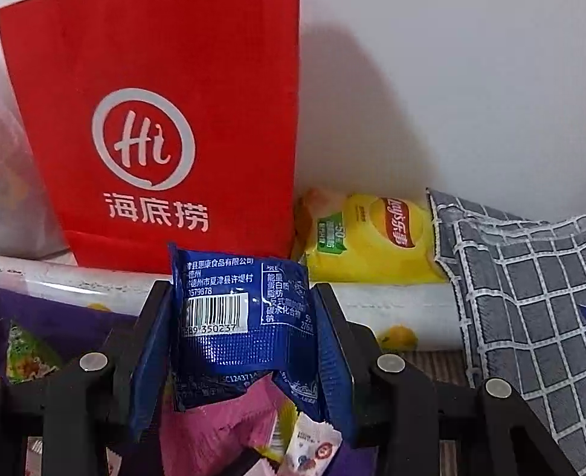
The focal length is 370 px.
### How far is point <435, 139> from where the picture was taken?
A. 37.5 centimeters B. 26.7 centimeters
A

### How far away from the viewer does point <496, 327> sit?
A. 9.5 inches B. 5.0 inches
A

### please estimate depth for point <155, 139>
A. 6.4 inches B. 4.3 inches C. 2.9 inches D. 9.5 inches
D

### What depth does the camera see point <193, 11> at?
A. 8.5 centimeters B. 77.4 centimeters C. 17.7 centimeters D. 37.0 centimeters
C

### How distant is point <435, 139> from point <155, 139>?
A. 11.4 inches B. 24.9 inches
A

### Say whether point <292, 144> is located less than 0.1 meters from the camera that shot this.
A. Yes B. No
B

